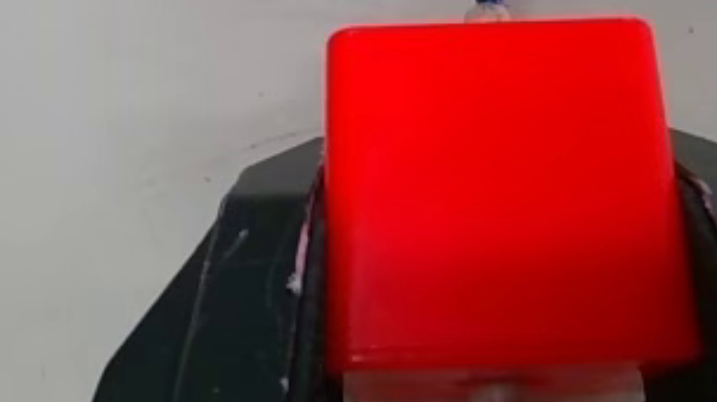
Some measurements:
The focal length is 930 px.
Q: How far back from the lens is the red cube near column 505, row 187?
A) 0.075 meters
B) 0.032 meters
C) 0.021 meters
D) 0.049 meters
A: A
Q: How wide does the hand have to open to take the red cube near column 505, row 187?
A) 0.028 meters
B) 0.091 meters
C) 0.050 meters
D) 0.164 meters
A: A
